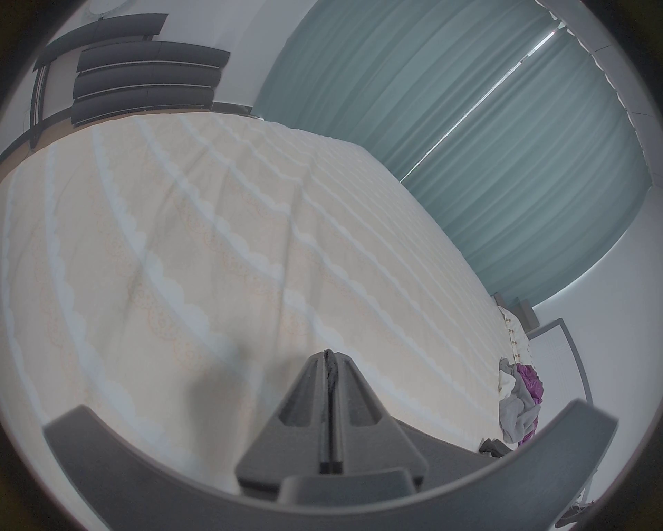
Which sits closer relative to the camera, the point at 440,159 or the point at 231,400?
the point at 231,400

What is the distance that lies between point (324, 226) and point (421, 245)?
36.7cm

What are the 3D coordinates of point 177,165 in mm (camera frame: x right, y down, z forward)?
(-191, -124, 161)

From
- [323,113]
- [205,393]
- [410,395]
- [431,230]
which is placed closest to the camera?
[205,393]

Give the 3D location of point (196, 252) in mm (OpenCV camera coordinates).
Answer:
(-116, -12, 132)

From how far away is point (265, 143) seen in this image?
309mm

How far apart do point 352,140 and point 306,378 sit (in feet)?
5.112

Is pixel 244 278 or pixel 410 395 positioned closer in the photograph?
pixel 244 278

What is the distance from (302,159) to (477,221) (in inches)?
52.98

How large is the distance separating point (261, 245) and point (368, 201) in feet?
1.075

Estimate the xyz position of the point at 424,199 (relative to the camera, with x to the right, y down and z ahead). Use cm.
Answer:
(69.1, -48.3, 118.3)

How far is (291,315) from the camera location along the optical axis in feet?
0.501

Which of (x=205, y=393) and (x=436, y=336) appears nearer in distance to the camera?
(x=205, y=393)

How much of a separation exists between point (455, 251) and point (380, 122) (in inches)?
41.30

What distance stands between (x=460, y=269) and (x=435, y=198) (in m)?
0.703

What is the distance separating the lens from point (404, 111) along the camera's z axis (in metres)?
0.966

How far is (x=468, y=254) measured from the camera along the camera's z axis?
3.936 ft

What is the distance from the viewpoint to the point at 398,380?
180 millimetres

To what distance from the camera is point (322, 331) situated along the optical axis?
16.2 cm

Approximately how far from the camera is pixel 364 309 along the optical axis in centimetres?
21.1

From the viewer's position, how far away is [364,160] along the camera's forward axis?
72.3cm

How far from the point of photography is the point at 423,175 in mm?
1114

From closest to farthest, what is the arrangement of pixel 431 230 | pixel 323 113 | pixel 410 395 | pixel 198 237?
1. pixel 198 237
2. pixel 410 395
3. pixel 431 230
4. pixel 323 113
